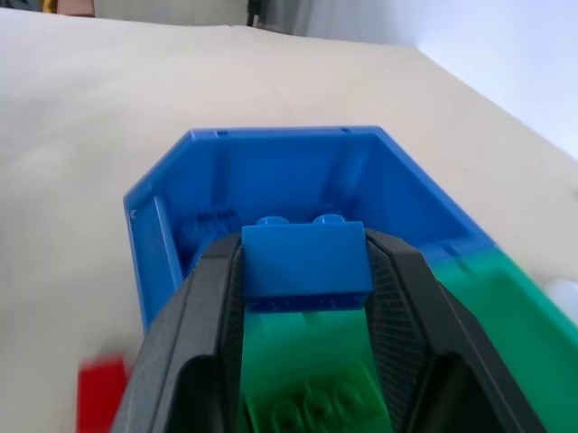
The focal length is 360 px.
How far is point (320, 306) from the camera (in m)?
0.087
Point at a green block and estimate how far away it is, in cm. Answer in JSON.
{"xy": [535, 338], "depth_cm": 16.8}
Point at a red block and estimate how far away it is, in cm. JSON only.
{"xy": [103, 378], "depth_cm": 16.2}
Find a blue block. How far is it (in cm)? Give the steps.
Position in the image: (300, 266)
Edge pixels: (244, 269), (369, 264)
Size in the image = √((369 − 244)² + (269 − 264)²) = 125 px
True size ≈ 3.0 cm
Distance from the camera = focal length × true size ÷ size in the image = 360 × 3.0 ÷ 125 = 8.6 cm
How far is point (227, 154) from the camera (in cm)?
20.4
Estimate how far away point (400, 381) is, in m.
0.067
